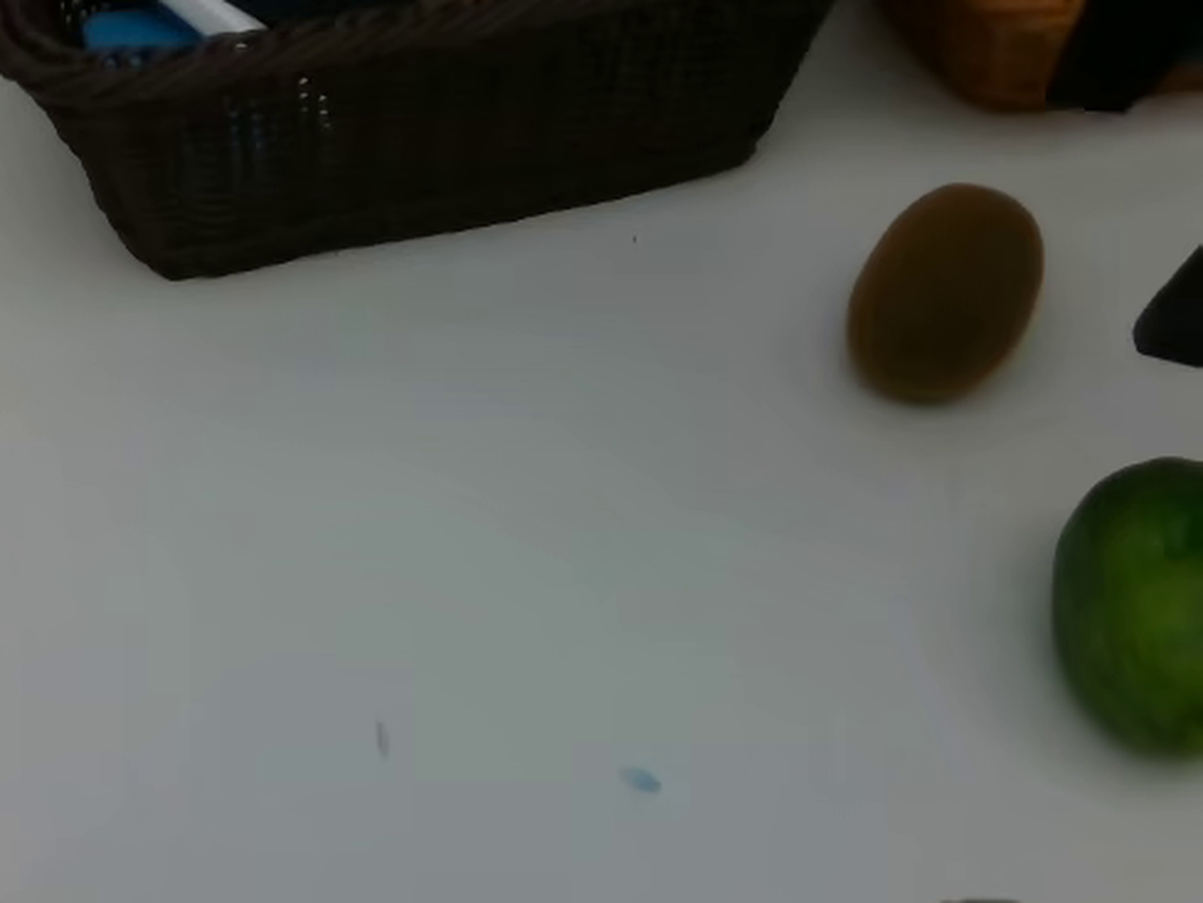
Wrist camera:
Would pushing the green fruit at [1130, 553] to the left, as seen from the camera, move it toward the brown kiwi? yes
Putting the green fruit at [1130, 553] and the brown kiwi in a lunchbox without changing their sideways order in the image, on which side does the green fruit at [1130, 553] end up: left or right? right
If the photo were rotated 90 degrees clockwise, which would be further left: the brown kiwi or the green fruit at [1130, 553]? the green fruit
